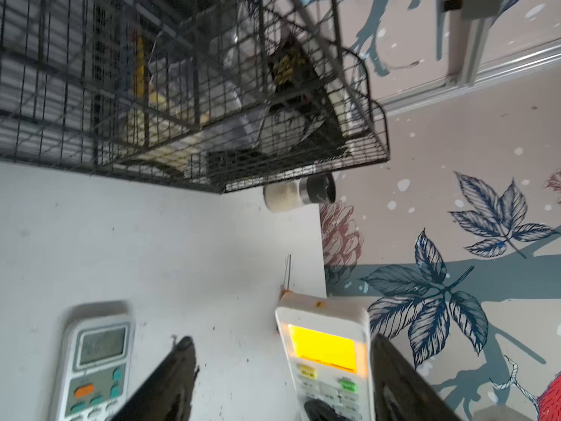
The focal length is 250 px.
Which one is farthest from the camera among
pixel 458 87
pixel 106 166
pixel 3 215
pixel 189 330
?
pixel 458 87

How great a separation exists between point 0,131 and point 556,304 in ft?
2.942

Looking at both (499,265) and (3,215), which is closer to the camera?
(3,215)

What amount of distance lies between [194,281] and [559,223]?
73.9 centimetres

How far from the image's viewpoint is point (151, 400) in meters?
0.068

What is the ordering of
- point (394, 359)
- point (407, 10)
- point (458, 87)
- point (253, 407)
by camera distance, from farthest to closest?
point (458, 87) > point (407, 10) > point (253, 407) > point (394, 359)

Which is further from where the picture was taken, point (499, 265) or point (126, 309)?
point (499, 265)

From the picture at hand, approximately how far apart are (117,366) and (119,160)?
0.567 feet

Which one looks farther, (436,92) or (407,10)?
(436,92)

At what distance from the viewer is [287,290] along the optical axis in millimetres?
529

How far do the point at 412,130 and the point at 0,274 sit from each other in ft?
2.670

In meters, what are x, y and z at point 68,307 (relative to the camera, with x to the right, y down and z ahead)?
(-0.181, 0.077, 0.222)

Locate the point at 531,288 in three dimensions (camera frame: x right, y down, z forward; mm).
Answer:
(547, 157, 557)

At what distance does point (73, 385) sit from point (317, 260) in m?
0.562

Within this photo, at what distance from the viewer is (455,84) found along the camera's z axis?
63.6 cm

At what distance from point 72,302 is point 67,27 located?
0.784ft

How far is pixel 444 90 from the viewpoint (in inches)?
25.62

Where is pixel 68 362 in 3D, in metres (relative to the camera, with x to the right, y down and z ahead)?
(-0.167, 0.112, 0.206)

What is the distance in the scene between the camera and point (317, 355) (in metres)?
0.157

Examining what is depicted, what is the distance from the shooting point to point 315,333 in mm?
148

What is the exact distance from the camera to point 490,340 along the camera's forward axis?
0.590 metres

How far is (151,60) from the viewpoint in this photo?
0.717 feet

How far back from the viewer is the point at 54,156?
0.221m
